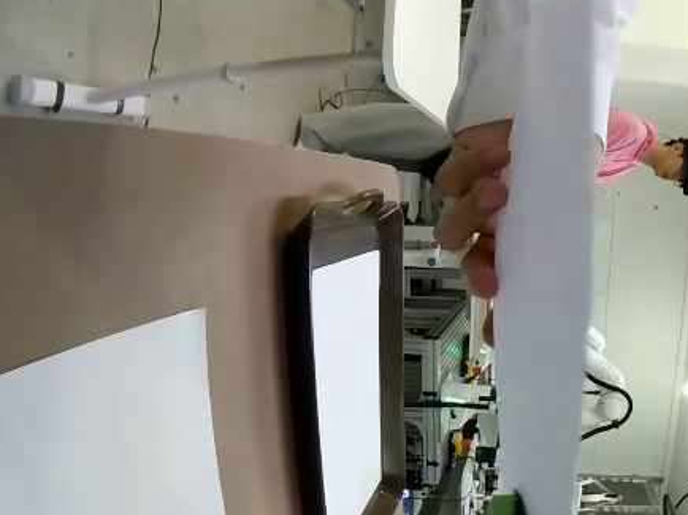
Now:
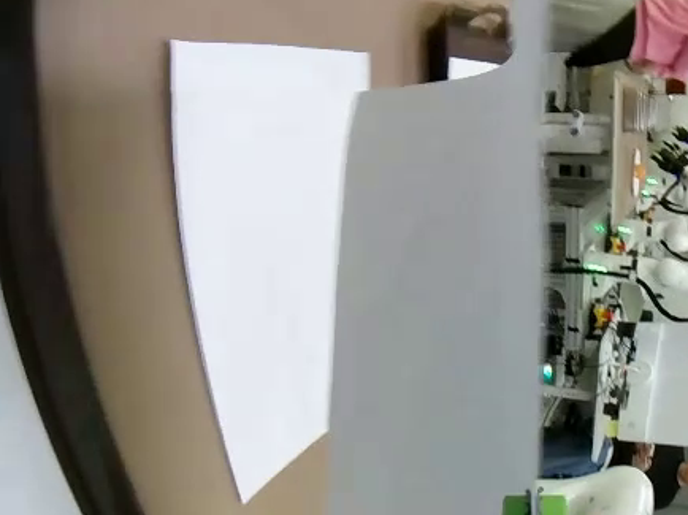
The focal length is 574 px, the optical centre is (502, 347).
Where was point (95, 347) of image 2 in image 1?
out of view
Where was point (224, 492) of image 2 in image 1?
out of view
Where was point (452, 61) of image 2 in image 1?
[315, 272]
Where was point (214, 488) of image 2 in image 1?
out of view
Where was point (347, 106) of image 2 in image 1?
[185, 393]
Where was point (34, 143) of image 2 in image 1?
out of view
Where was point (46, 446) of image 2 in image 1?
out of view
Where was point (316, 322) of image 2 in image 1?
out of view
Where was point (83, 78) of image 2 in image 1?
out of view
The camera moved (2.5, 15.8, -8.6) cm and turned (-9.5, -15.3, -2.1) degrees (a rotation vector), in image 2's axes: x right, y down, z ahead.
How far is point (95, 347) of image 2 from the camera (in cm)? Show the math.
In image 1: out of view, so can't triangulate
Depth by eye: about 23.5 cm
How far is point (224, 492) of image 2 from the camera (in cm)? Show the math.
In image 1: out of view, so can't triangulate
Depth by eye: about 33.6 cm
